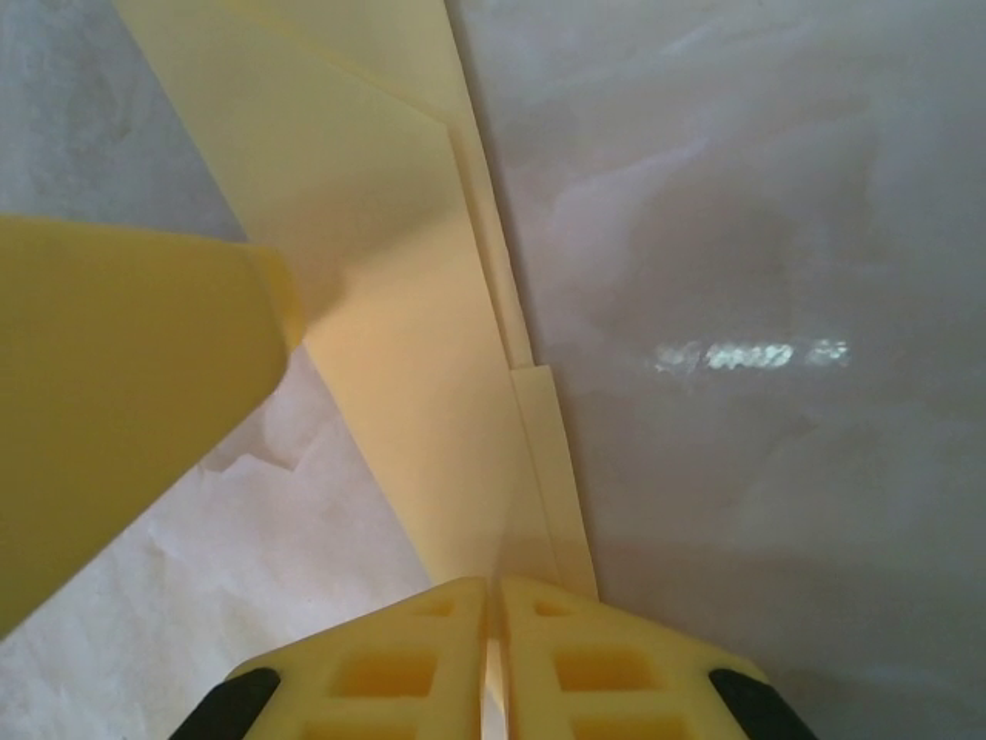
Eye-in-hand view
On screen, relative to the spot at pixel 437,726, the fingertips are higher.
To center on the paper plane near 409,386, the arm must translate left.
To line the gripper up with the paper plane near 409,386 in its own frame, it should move 0.01 m to the left and 0.03 m up.
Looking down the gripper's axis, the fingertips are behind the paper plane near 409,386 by 0.02 m.
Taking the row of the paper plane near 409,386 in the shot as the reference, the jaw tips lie below it.
